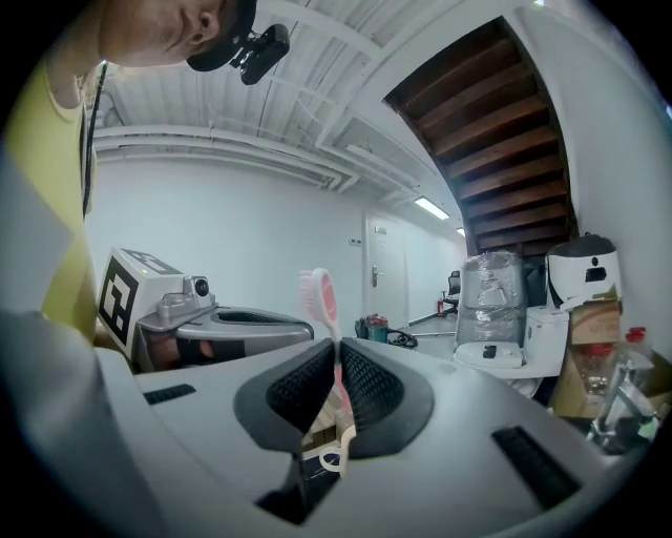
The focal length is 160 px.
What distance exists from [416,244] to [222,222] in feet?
11.522

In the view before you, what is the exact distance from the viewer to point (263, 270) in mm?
1692

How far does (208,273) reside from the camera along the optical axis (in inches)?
54.66

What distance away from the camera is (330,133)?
1.406 meters

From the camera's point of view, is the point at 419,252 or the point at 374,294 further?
the point at 419,252

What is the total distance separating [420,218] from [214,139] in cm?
406.5

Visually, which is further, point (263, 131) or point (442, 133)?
point (263, 131)

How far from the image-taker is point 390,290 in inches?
107.02

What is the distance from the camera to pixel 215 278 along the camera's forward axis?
4.666 feet

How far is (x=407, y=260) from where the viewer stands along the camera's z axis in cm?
307.9

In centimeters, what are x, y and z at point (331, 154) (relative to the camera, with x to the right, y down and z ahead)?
(-9.9, -139.6, 182.1)

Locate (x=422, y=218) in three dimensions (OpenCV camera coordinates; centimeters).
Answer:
(206.9, -110.8, 358.0)

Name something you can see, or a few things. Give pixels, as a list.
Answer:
- toothbrush (318,299)

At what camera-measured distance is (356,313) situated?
2.298 metres

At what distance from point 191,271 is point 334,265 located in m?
1.718

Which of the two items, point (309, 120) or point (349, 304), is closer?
point (309, 120)

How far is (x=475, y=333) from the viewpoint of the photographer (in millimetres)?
988

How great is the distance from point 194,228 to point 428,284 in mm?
4347
